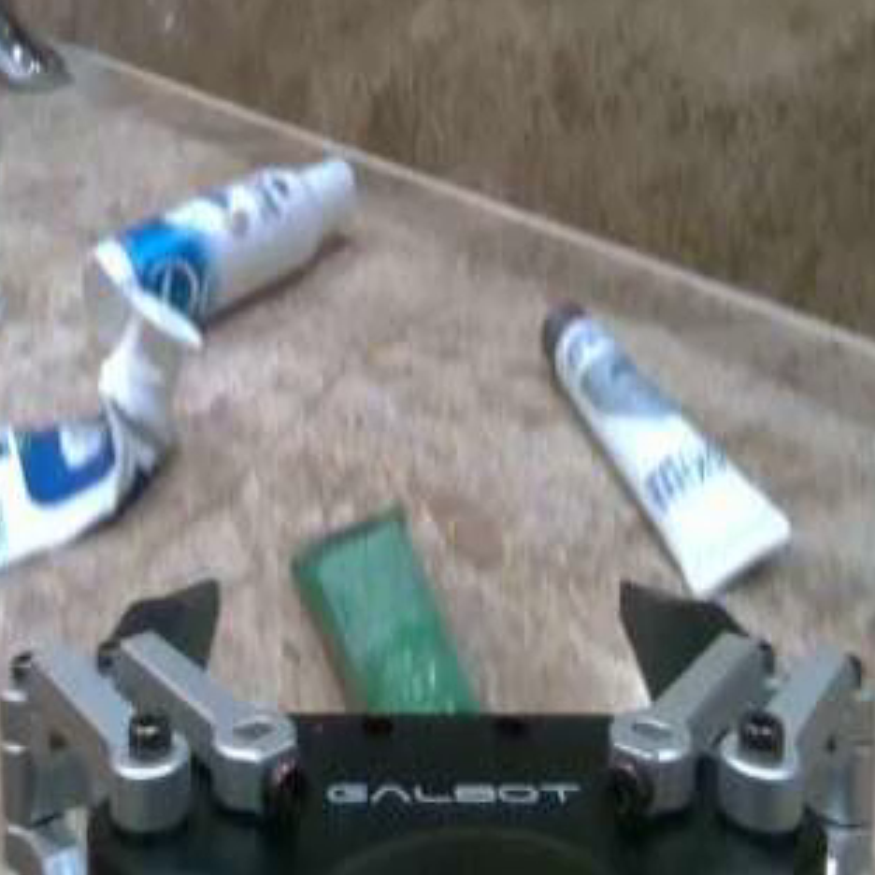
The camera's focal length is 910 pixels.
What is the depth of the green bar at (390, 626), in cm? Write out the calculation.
Actual span ≈ 3.3 cm
Endpoints: (326, 652), (440, 606)
Apparent span = √((440 - 326)² + (652 - 606)²) = 123 px
Distance = focal length · actual span / apparent span = 910 · 3.3 / 123 = 24.4 cm
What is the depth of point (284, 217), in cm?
41.7
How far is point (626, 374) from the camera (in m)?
0.32
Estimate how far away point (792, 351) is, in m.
0.37
